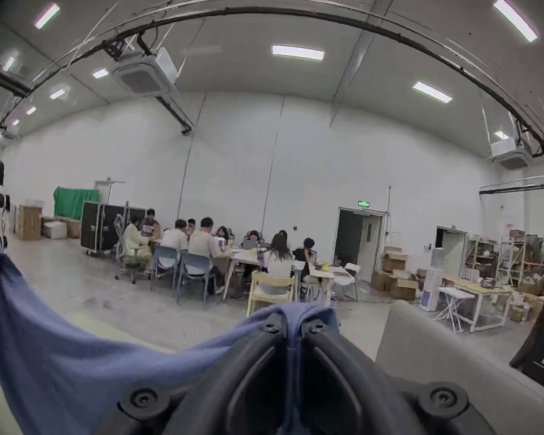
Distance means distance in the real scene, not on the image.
Prompt: Any idea how far the point at (225, 311) is from the point at (376, 316)?
Response: Between the point at (225, 311) and the point at (376, 316), the distance is 8.3 ft.

Prompt: How much distance separates the camera from the point at (406, 211)?
Response: The point at (406, 211) has a depth from the camera of 18.5 ft.

Prompt: I need to know: is the point at (292, 122) nearer the camera than the point at (209, 59) is? Write 1 for yes and 0 for no.
Response: 0

Prompt: Is the point at (114, 286) in front of the point at (357, 204), as seen from the camera? Write 1 for yes and 0 for no.
Response: 1

Prompt: Camera-to-point at (225, 311) range?
Response: In camera coordinates, the point at (225, 311) has a depth of 9.1 ft.

Prompt: What's the camera depth reading for the point at (376, 316)?
Response: The distance from the camera to the point at (376, 316) is 9.9 ft.

